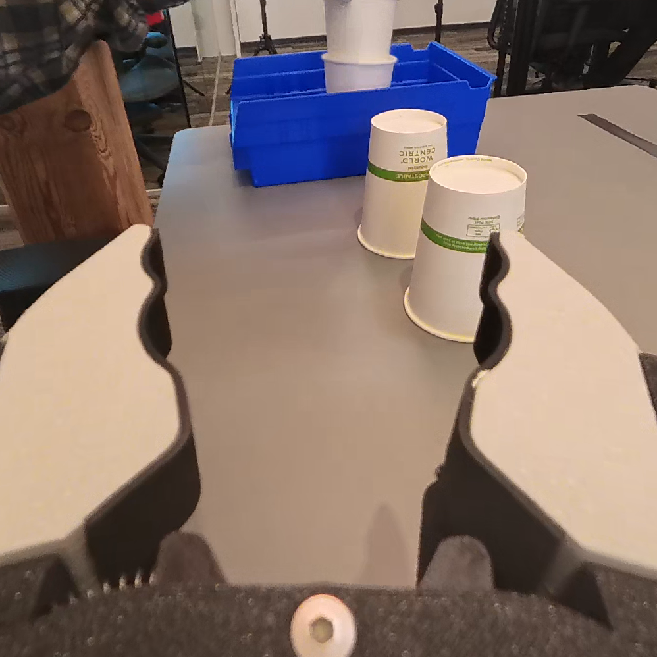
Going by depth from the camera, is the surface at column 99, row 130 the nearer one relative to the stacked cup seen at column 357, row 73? No.
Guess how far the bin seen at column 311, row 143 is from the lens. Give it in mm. Approximately 561 mm.
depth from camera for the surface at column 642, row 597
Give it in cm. 6.0 cm or so.
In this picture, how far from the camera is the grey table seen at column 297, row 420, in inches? I'd estimate 13.2 in.
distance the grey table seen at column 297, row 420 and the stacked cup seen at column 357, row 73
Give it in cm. Approximately 41.9 cm.
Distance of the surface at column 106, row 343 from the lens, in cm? 8.8 cm or so.
